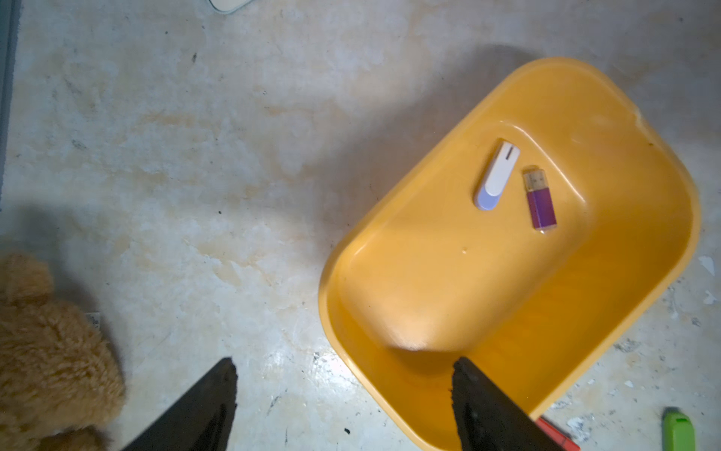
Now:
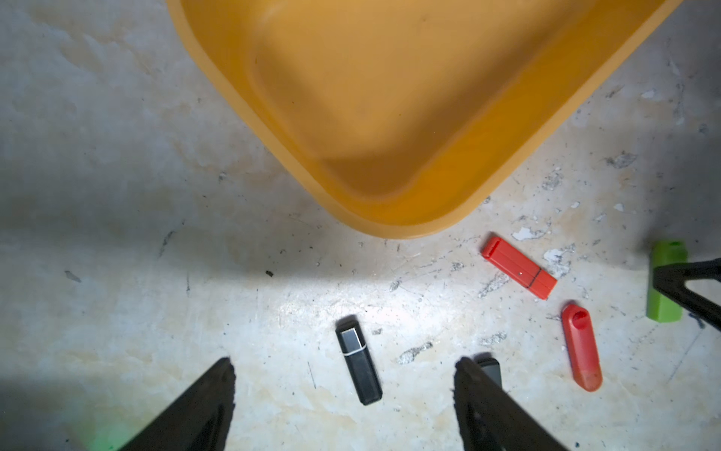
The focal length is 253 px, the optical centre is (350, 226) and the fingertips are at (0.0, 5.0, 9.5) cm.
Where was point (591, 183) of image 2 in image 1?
[603, 364]
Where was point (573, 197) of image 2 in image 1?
[589, 375]
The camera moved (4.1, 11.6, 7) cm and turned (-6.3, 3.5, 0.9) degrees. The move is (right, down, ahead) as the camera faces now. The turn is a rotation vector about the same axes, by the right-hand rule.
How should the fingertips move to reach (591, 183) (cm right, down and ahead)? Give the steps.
In image 1: (603, 364)
Lens distortion: small, but non-square pixels can throw off triangulation
Depth by eye ~ 18.3 cm
Right of the camera ~ 17.5 cm
Down from the camera ~ -2.9 cm
From the fingertips = (right, down, depth) - fingertips = (17.5, -2.9, 18.3) - (0.0, 5.0, 9.5) = (17.5, -7.9, 8.8) cm
Between the fingers? no
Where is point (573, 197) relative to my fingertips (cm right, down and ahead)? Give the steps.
In image 1: (589, 375)
Lens distortion: small, but non-square pixels can throw off triangulation
Depth by eye ~ 18.4 cm
Right of the camera = (x - centre x) * depth / focal length = (573 - 350) * 18.4 / 253 = 16.2 cm
Down from the camera = (y - centre y) * depth / focal length = (197 - 226) * 18.4 / 253 = -2.1 cm
From the fingertips = (right, down, depth) - fingertips = (16.2, -2.1, 18.4) - (0.0, 5.0, 9.5) = (16.2, -7.1, 8.9) cm
Between the fingers? no
